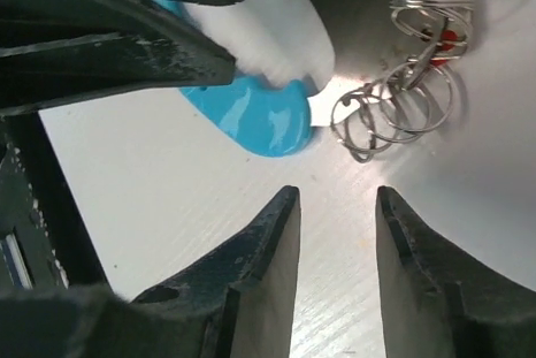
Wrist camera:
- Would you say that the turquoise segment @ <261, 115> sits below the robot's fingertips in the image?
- No.
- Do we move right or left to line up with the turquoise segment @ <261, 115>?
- Measured against the claw, the turquoise segment @ <261, 115> lies left.
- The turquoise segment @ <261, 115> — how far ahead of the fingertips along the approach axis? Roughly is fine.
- The along-axis distance from the fingertips to the turquoise segment @ <261, 115> works out to 2 inches.
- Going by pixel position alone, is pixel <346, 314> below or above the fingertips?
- Pixel <346, 314> appears below the fingertips in the camera image.
